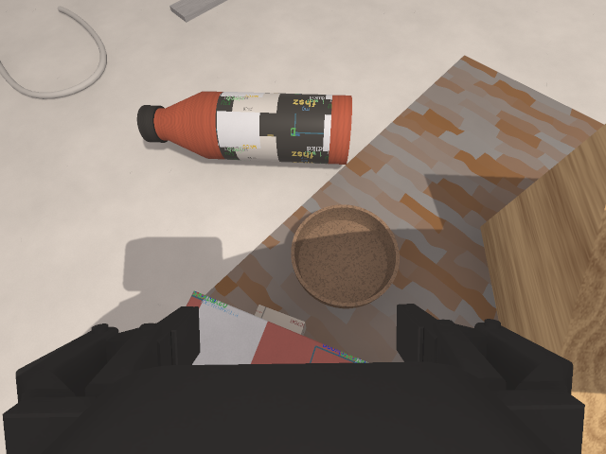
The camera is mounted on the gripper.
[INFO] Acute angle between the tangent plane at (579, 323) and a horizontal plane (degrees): 40°
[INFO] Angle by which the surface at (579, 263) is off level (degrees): 90°
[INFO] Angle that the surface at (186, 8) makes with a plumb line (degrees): 90°
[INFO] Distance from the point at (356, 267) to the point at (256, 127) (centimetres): 12.9 cm
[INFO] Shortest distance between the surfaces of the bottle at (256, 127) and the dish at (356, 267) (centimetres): 3.9 cm
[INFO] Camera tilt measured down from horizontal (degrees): 65°
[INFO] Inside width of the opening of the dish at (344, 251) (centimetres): 7.0 cm
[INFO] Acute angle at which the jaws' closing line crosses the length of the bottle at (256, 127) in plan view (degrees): 5°
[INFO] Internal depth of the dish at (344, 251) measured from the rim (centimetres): 1.7 cm
